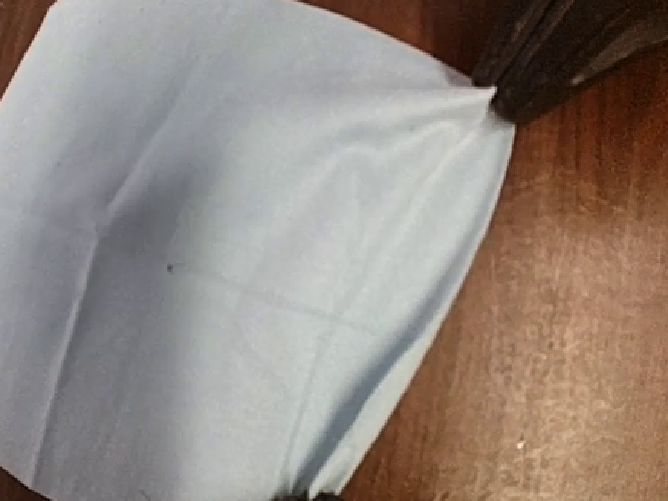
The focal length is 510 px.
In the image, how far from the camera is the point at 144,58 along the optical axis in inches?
4.58

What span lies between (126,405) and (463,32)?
0.379 feet

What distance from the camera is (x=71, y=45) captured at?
11.9 centimetres

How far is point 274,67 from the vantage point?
11.3 centimetres

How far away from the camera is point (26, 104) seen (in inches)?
4.57

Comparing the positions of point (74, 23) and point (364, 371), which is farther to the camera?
point (74, 23)

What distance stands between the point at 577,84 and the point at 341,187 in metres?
0.055

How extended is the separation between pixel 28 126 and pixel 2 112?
0.012 m

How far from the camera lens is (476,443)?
0.318ft

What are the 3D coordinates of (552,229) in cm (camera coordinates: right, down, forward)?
(4.7, -0.4, 10.5)

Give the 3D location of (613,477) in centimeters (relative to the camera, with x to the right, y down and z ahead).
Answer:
(6.1, 4.9, 9.4)

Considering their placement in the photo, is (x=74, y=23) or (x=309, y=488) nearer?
(x=309, y=488)

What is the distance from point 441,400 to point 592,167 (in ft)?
0.204

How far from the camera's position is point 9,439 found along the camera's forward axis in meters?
0.100

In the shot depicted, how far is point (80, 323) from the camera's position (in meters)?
0.104

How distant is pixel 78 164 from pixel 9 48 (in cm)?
5.1

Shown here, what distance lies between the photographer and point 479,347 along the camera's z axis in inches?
3.96

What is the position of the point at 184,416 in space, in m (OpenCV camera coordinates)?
(-0.031, 0.034, 0.099)

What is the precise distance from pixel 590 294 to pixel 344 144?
0.203ft

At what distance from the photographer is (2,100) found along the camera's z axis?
0.117m
